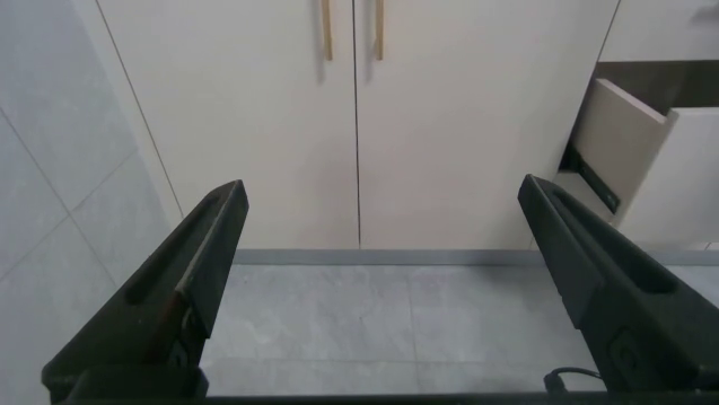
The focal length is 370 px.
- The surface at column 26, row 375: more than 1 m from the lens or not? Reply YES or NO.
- NO.
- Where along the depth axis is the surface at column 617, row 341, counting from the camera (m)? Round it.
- 0.08 m.
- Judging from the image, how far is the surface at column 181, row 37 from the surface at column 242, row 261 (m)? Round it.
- 0.61 m.
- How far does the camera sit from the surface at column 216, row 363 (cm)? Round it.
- 80 cm.
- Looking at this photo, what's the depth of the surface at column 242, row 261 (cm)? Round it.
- 103 cm.
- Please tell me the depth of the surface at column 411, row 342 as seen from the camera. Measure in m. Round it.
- 0.85 m.
